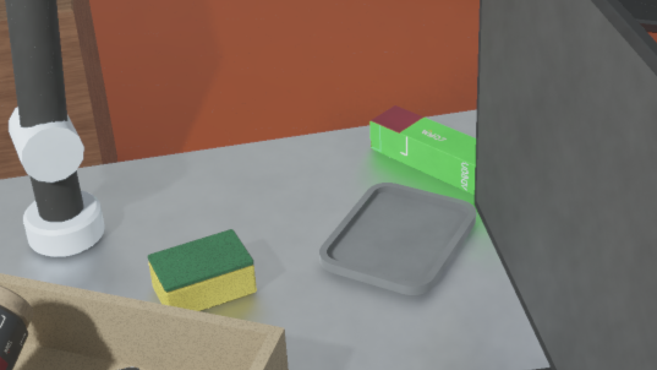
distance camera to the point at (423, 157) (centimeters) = 121.5
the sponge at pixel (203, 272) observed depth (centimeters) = 103.4
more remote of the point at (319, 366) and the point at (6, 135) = point at (6, 135)
